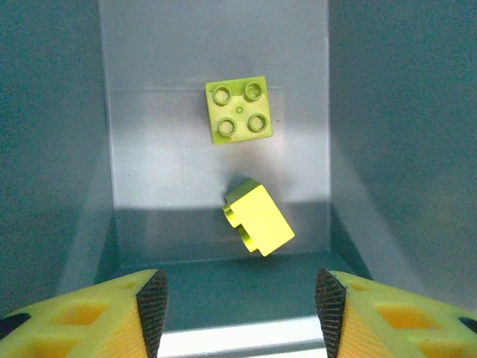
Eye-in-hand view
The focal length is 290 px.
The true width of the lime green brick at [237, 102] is 31 mm.
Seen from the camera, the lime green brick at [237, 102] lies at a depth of 148 mm.
